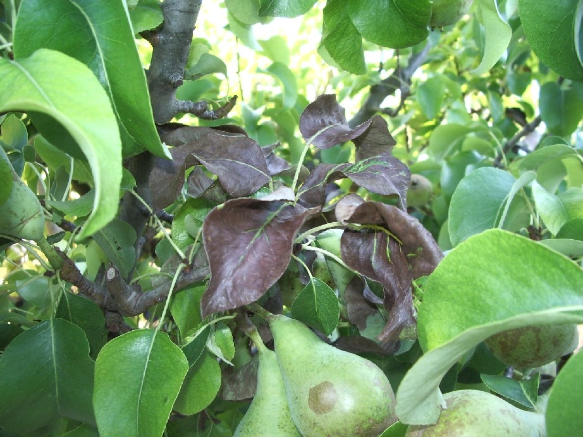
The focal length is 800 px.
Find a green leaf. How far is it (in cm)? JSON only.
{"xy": [478, 202], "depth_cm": 57.5}
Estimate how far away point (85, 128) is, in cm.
35.0
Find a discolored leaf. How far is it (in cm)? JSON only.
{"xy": [246, 249], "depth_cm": 41.8}
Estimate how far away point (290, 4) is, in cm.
48.9
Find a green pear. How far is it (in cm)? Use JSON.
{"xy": [533, 344], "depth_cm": 49.9}
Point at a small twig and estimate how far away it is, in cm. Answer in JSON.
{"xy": [204, 109], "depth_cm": 54.3}
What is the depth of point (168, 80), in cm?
48.9
